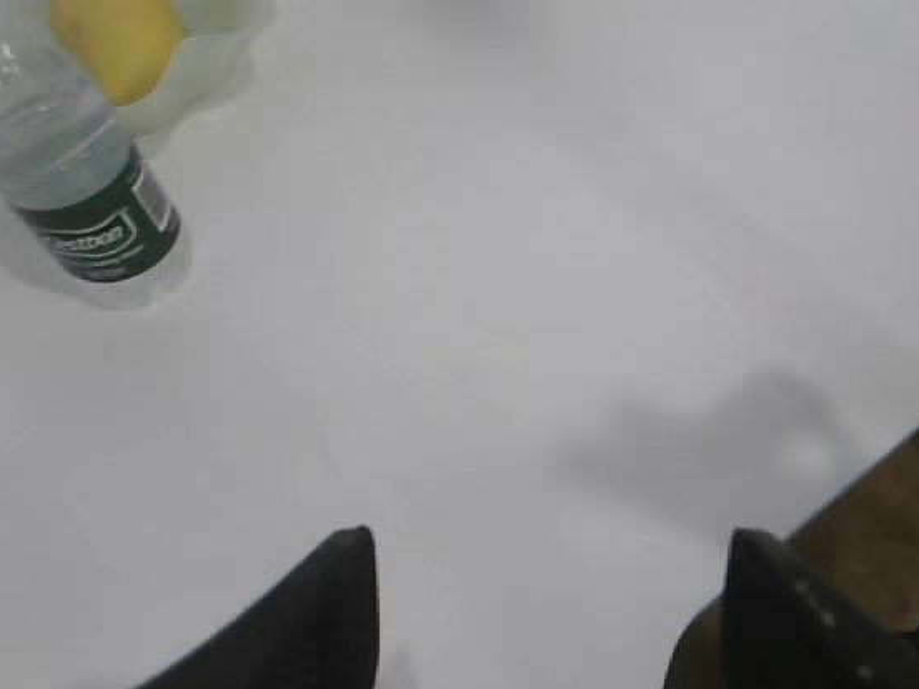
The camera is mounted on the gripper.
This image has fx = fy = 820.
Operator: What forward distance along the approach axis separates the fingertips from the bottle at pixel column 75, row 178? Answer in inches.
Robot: 9.6in or so.
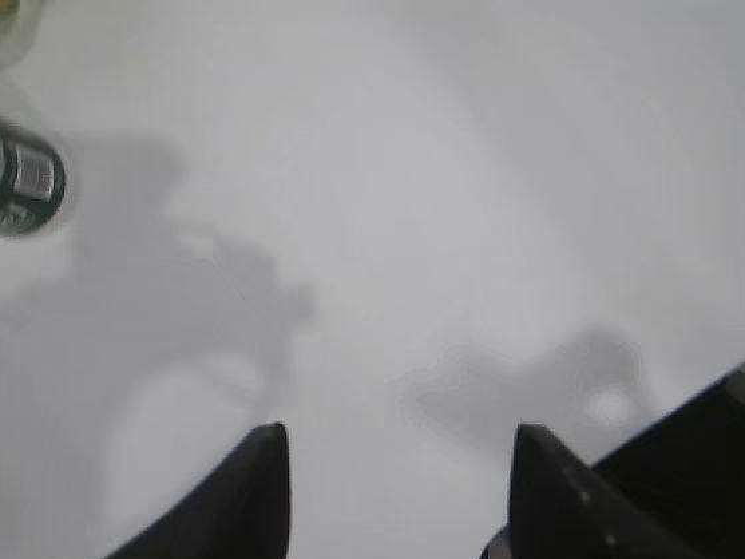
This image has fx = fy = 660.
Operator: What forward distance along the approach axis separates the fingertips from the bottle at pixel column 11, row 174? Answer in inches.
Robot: 7.7in or so.
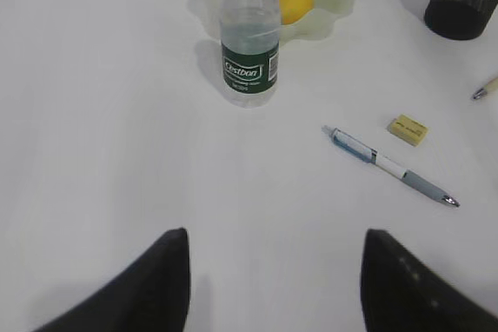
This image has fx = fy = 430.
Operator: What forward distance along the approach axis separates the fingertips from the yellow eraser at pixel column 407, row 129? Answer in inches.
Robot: 12.7in or so.
